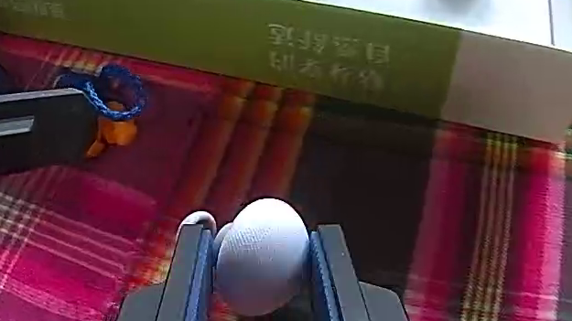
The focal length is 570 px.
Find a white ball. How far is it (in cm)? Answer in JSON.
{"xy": [260, 271], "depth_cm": 11.0}
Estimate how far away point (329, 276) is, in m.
0.10
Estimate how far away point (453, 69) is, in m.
0.14
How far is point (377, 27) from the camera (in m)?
0.14
